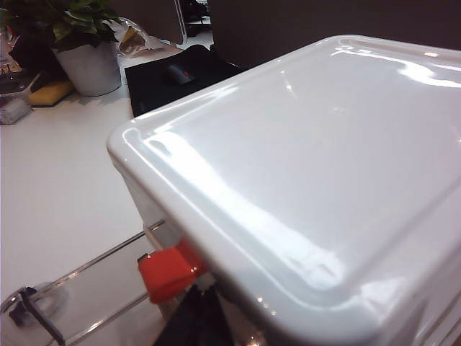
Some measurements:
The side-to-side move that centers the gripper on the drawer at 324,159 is 4.0 cm right.
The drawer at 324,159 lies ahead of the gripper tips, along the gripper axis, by 3.9 cm.
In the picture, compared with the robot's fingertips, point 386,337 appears lower.
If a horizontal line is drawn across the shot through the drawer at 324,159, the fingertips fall below it.
